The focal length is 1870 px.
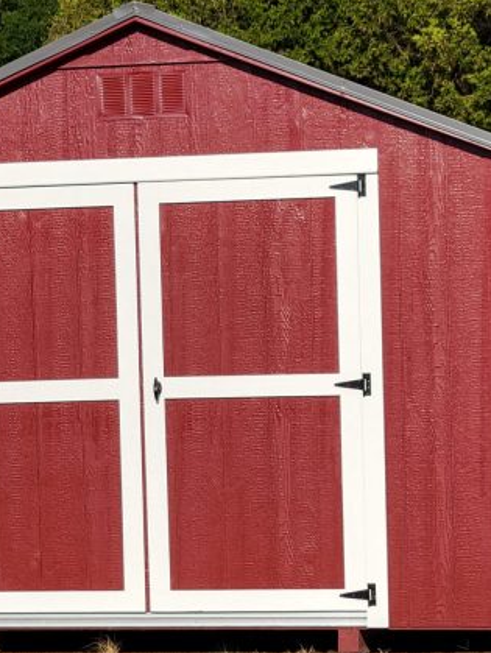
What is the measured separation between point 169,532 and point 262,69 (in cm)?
240

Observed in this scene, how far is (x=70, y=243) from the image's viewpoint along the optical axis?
9702 mm

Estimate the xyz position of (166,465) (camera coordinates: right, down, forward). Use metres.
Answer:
(-0.41, 0.71, 9.60)

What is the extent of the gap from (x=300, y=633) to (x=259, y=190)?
242cm

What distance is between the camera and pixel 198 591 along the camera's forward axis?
31.3ft

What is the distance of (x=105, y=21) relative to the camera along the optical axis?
969cm

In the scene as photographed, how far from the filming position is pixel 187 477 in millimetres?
9587

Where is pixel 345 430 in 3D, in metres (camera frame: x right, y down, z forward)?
(0.50, 0.53, 9.46)

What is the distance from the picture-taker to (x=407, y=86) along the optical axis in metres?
24.8

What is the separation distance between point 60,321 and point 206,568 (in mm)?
1481

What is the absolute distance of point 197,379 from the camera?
378 inches

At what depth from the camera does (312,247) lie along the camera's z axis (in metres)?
9.50

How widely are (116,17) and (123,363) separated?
1.77 metres

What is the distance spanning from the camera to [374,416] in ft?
31.0

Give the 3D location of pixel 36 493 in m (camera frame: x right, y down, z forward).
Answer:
(-1.09, 0.87, 9.72)

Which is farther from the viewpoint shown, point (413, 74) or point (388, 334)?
point (413, 74)

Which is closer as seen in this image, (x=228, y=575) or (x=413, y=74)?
(x=228, y=575)

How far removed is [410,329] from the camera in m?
9.47

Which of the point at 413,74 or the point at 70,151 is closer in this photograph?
the point at 70,151

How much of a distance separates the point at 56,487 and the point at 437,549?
1988 millimetres

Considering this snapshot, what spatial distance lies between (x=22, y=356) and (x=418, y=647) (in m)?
2.58
